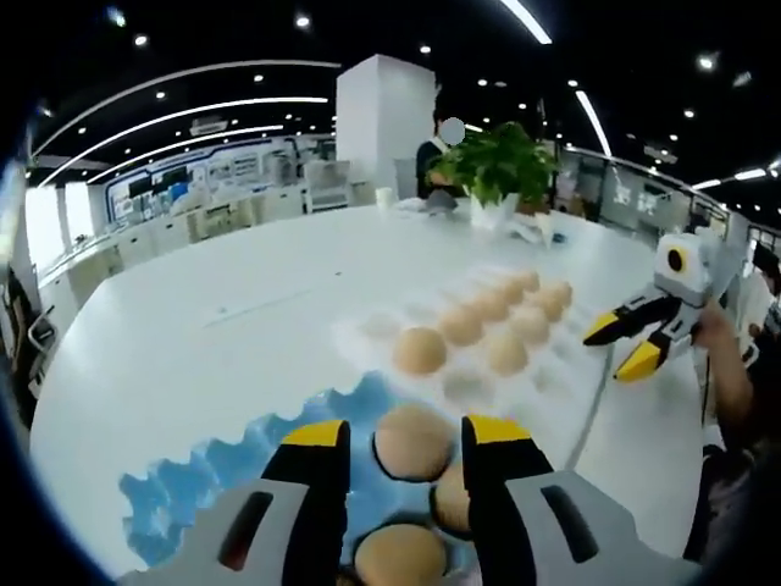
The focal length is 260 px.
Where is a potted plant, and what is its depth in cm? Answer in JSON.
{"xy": [503, 170], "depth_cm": 54.4}
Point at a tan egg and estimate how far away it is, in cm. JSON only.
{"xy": [421, 350], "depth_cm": 18.9}
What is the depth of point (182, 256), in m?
0.558
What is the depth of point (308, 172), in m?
2.401
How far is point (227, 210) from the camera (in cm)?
437.5
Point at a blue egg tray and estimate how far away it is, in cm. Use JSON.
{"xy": [221, 460], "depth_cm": 10.9}
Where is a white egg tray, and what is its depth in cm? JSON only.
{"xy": [552, 397], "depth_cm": 16.4}
